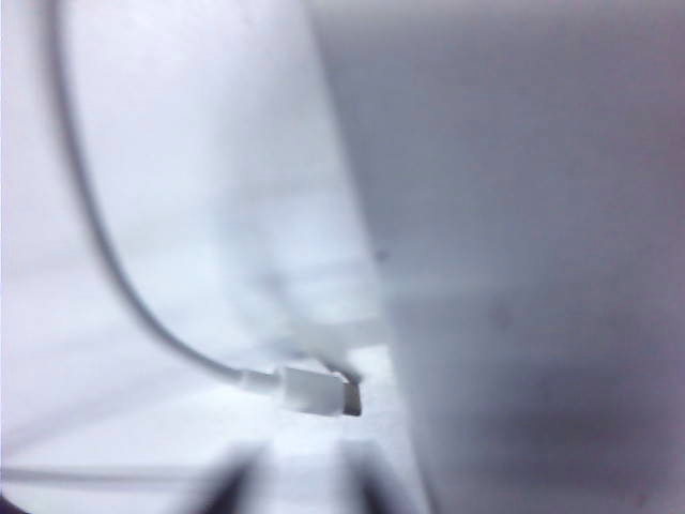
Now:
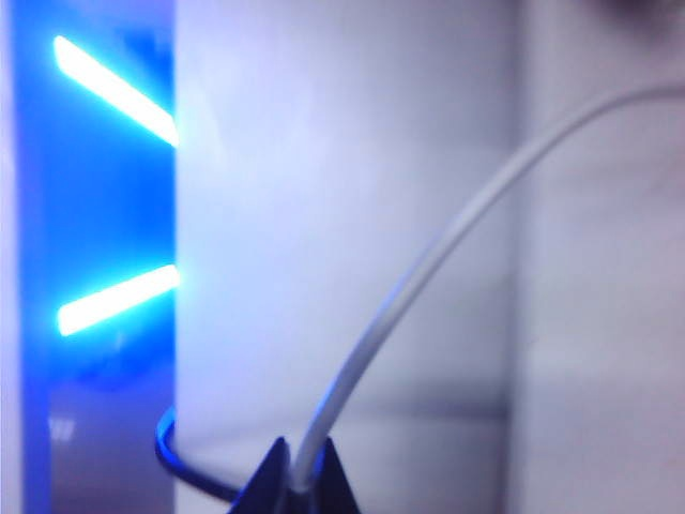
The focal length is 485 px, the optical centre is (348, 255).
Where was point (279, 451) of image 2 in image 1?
on the gripper
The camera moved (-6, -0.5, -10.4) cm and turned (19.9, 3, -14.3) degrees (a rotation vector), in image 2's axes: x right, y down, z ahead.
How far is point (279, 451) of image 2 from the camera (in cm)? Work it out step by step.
Same point in image 1: it moves with the camera, so can't triangulate
Depth by eye ≈ 9.1 cm
